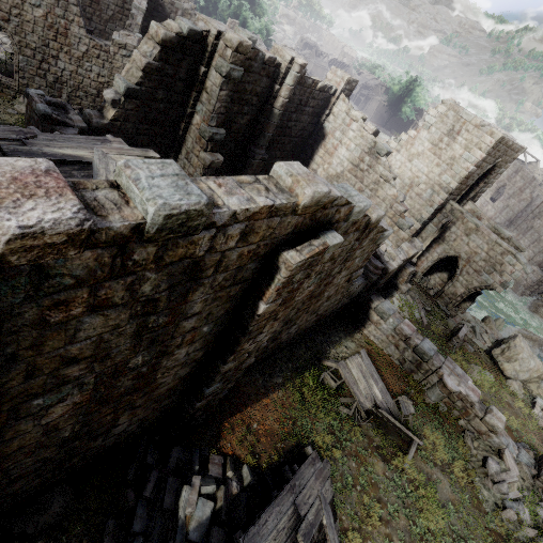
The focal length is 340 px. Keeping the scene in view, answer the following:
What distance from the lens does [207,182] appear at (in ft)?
13.2

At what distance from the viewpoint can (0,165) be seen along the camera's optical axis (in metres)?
2.53

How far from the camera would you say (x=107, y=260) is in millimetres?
3133

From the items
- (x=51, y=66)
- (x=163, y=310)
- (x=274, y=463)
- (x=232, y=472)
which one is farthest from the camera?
(x=51, y=66)

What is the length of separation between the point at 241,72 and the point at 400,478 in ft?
49.2

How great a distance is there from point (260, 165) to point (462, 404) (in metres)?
14.5

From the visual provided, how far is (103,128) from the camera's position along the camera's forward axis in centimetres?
1201

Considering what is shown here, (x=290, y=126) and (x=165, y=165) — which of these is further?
(x=290, y=126)

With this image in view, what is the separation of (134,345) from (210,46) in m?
11.8

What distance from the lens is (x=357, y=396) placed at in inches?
482

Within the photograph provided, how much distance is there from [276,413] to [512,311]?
3397 cm

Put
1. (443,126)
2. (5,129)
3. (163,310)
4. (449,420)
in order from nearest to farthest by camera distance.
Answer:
(163,310), (5,129), (449,420), (443,126)

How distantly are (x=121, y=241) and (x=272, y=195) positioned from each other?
2.10m

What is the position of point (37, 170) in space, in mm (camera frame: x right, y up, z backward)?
(-1803, 790, -2665)

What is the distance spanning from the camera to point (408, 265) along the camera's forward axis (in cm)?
1920

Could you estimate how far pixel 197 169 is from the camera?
14.3m

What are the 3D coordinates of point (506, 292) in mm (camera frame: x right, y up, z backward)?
(26214, -2233, -37520)

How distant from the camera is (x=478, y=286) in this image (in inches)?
825

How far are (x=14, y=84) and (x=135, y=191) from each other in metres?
22.2

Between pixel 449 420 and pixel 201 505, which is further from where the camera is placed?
pixel 449 420

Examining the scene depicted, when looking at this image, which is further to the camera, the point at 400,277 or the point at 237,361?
the point at 400,277

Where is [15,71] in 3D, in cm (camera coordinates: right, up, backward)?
(-1366, 1076, -1813)

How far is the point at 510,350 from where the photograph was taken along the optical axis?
1789cm
